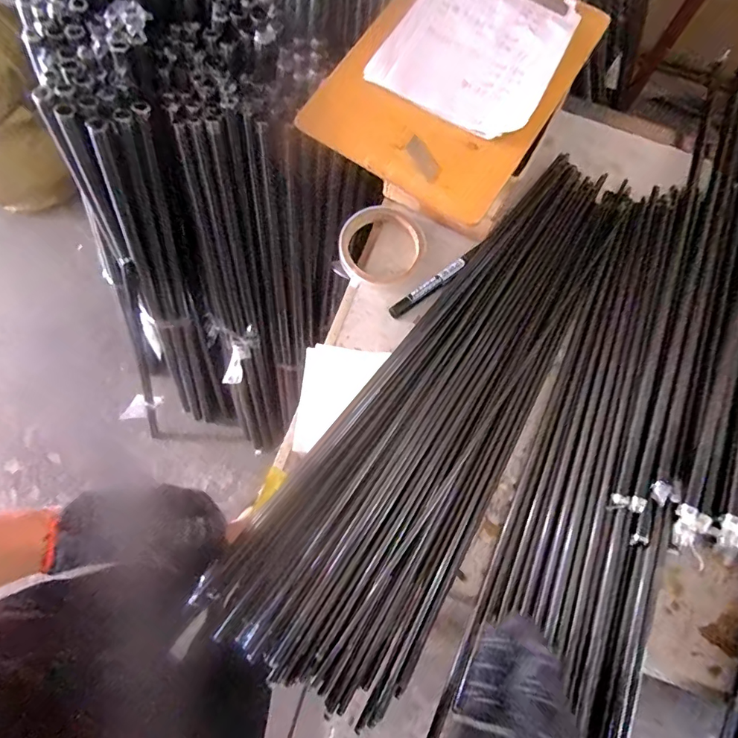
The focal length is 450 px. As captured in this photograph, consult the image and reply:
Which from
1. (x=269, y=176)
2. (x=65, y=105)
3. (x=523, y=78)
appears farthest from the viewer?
(x=269, y=176)

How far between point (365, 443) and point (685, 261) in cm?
40.2

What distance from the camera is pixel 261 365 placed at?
98.6 centimetres

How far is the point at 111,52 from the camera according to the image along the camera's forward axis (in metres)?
0.597

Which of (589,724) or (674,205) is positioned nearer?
(589,724)

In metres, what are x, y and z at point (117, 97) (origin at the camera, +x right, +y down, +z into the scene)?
(-0.331, -0.355, 0.602)

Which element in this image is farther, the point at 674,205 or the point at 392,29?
the point at 674,205

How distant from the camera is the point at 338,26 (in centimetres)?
64.5

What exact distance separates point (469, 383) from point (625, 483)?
169mm

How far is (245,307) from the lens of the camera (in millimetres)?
895

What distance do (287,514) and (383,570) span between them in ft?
0.341

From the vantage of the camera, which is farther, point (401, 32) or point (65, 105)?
point (65, 105)

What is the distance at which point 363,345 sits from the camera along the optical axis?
0.484m

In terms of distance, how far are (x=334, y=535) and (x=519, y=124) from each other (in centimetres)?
41.4

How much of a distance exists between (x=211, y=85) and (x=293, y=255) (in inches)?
11.12

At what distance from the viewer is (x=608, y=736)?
1.174 ft

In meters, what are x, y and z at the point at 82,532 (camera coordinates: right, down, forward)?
(-0.216, 0.125, 0.334)

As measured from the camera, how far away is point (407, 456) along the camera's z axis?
1.433 ft

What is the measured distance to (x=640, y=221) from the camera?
0.520m

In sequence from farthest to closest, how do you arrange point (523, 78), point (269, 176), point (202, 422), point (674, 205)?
1. point (202, 422)
2. point (269, 176)
3. point (674, 205)
4. point (523, 78)

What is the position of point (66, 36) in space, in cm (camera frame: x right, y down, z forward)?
(-40.6, -44.3, 61.6)

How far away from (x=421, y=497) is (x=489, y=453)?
8.3 centimetres

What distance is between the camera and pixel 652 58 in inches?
34.63
